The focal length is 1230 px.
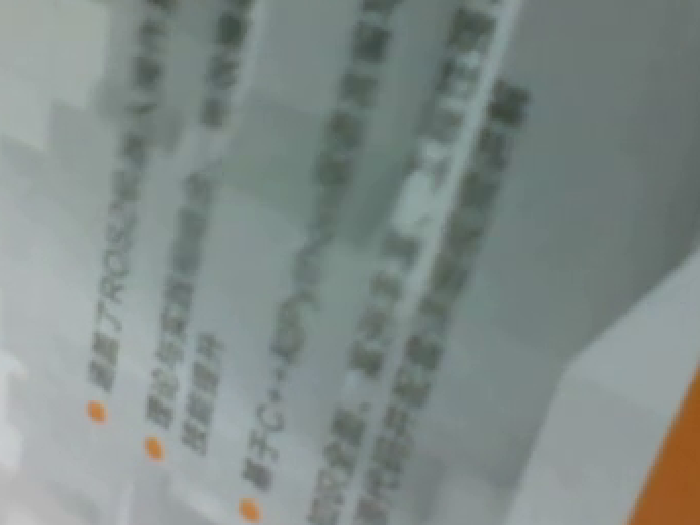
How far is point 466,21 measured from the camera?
10.0 centimetres

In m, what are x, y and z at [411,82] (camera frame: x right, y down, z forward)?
(0.005, -0.015, 0.104)

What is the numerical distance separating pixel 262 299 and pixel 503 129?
0.03 m

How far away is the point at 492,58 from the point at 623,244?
0.02 metres

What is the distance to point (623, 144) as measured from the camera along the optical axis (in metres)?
0.10

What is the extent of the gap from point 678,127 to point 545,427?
0.099 feet

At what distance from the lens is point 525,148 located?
10.2 centimetres

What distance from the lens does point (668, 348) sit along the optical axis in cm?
10.3

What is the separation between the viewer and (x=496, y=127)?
10.2 centimetres

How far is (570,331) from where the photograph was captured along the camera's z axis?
0.349ft

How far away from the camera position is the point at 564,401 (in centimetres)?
10.9

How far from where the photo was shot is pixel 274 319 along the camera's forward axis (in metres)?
0.12

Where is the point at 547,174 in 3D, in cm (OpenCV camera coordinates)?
(1.6, -0.7, 10.2)

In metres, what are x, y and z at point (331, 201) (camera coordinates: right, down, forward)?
(-0.002, -0.006, 0.112)

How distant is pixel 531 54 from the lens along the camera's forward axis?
99 mm

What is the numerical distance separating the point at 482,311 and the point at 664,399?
0.02 metres

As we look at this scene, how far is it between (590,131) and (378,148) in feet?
0.06
